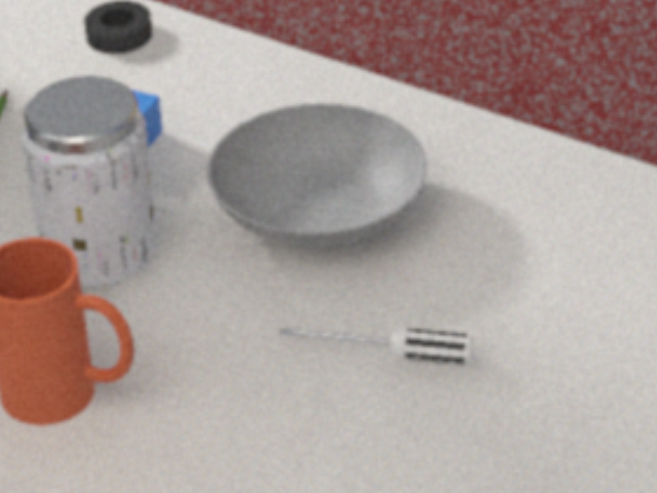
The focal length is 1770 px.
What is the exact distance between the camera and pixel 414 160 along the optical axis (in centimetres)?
136.9

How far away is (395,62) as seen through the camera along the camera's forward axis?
71.91 inches

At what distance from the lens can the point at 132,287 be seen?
1312mm

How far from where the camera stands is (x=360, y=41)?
72.33 inches

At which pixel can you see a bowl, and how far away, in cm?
(317, 172), 140.9 cm

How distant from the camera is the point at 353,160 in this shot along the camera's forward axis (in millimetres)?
1408

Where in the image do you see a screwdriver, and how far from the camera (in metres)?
(411,343), 1.233 metres
